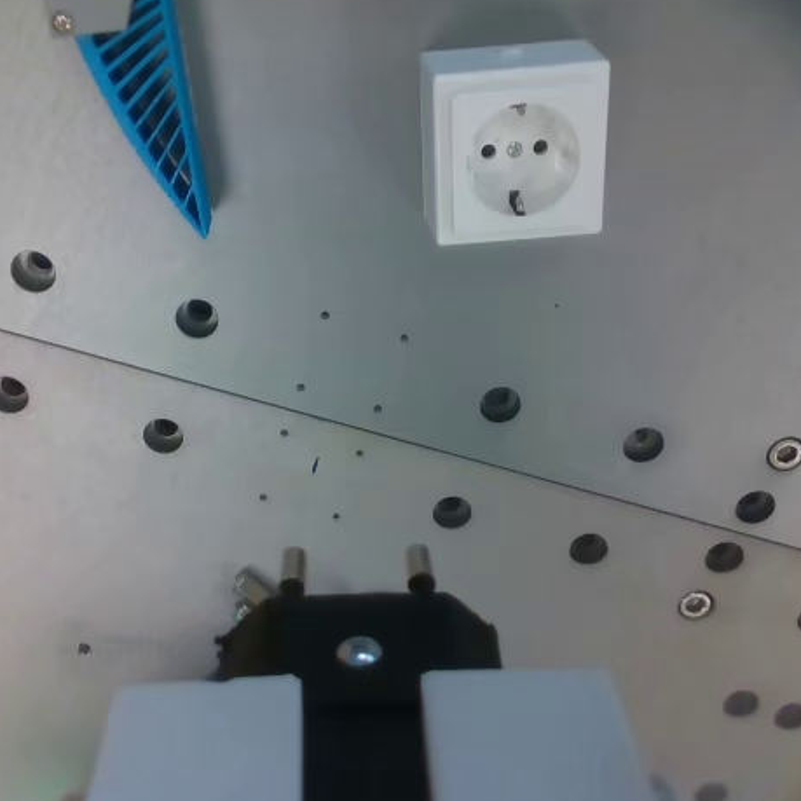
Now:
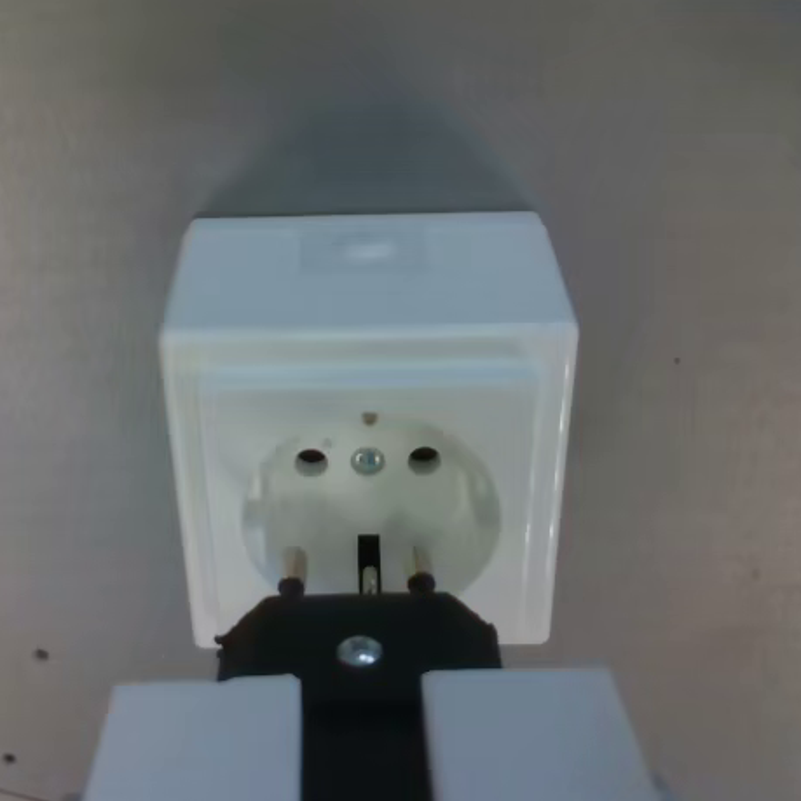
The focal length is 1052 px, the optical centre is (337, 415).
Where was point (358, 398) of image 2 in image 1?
[518, 98]
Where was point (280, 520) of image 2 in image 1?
[476, 177]
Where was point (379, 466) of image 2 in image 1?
[519, 152]
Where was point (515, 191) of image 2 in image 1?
[573, 30]
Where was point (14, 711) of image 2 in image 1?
[308, 354]
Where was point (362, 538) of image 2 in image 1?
[511, 192]
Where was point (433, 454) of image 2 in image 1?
[545, 145]
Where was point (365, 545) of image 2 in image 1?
[511, 197]
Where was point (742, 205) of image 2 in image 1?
[679, 32]
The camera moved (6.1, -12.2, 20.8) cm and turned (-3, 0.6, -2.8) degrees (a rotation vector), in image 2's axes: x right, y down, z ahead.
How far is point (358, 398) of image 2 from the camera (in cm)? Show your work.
In image 1: (518, 98)
Lens distortion: small
Corrected for the turn = (518, 98) rotated by (3, -0.6, 2.8) degrees = (527, 47)
Parallax in y = 47 - 398 = -351 px
Pixels from centre = 47 - 415 = -368 px
Depth = (focal length * move down - pixels from centre * move ahead) / parallax = (1052 * (-12.2) - (-368) * 20.8) / (-351) = (-12834.4 - (-7654.4)) / (-351) = -5180 / (-351) = 14.8 cm
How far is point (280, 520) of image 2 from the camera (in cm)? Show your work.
In image 1: (476, 177)
Lens distortion: small
Corrected for the turn = (476, 177) rotated by (3, -0.6, 2.8) degrees = (480, 126)
Parallax in y = 126 - 520 = -394 px
Pixels from centre = 126 - 415 = -289 px
Depth = (focal length * move down - pixels from centre * move ahead) / parallax = (1052 * (-12.2) - (-289) * 20.8) / (-394) = (-12834.4 - (-6011.2)) / (-394) = -6823.2 / (-394) = 17.3 cm
